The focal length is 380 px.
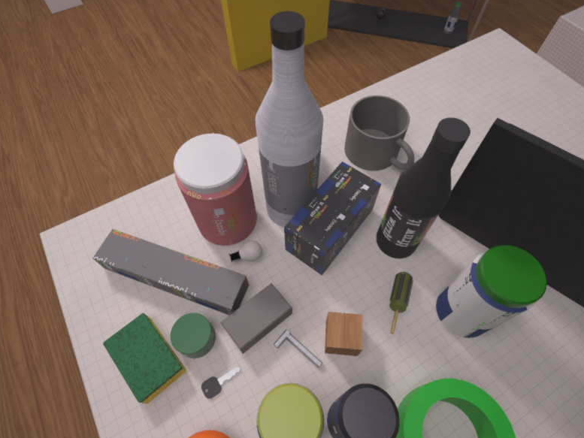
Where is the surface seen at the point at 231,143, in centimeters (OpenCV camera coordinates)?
(-7.3, -9.0, 45.2)

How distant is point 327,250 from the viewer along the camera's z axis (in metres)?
0.47

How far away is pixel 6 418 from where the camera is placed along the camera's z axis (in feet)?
4.00

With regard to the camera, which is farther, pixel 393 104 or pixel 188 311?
pixel 393 104

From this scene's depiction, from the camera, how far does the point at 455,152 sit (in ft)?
1.18

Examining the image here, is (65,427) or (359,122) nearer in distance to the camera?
(359,122)

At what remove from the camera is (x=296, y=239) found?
488 millimetres

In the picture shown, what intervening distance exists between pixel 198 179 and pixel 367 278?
0.27 m

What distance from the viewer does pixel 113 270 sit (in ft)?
1.70

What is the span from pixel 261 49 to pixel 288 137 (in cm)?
179.0

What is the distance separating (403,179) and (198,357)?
0.33m

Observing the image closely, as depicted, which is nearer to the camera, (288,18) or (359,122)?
(288,18)

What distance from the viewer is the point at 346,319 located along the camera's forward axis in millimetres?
455

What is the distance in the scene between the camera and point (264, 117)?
0.40m

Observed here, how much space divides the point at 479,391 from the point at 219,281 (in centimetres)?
32.2

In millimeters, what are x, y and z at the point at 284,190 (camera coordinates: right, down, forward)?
(-10, -36, 477)

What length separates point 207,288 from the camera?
0.48 meters

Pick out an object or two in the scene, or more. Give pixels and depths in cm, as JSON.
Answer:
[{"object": "screwdriver", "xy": [400, 295], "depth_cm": 48.8}, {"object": "bottle", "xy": [288, 124], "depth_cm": 38.8}, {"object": "jar", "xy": [290, 415], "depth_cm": 33.2}]
